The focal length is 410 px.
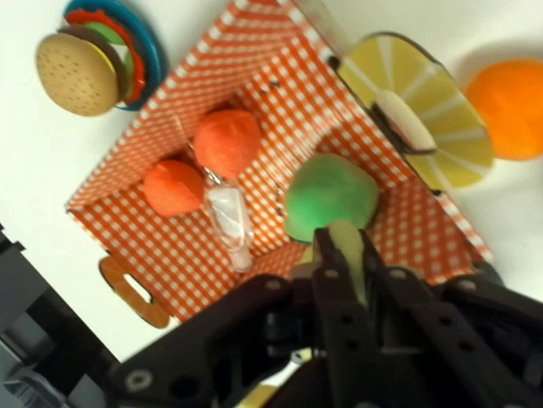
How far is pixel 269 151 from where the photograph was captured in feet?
1.146

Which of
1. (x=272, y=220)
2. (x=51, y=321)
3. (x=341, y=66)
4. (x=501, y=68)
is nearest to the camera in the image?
(x=341, y=66)

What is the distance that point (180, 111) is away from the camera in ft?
0.914

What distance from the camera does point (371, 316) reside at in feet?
0.434

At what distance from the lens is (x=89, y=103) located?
322mm

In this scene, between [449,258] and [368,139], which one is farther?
[368,139]

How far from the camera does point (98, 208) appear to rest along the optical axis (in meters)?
0.367

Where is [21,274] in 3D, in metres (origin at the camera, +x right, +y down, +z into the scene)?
(-1.476, 0.417, 2.414)

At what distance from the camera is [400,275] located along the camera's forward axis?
0.420 ft

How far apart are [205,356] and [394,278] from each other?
0.063 metres

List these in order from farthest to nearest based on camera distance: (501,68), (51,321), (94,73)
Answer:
1. (51,321)
2. (94,73)
3. (501,68)

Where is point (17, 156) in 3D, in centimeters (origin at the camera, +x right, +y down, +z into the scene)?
(-32.1, -6.0, 51.6)

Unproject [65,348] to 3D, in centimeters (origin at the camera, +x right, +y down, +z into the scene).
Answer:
(-126.6, 89.1, 252.2)

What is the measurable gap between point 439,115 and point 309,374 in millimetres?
127

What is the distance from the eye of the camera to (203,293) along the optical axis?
1.291 ft

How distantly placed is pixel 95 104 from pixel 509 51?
288 millimetres

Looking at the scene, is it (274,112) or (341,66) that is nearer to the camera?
(341,66)

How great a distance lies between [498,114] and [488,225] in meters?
0.114

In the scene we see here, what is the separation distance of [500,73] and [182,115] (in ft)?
0.654

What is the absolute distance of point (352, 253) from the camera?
0.483 ft

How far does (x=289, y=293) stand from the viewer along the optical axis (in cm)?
12.0

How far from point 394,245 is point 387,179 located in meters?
0.064

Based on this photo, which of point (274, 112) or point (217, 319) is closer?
point (217, 319)
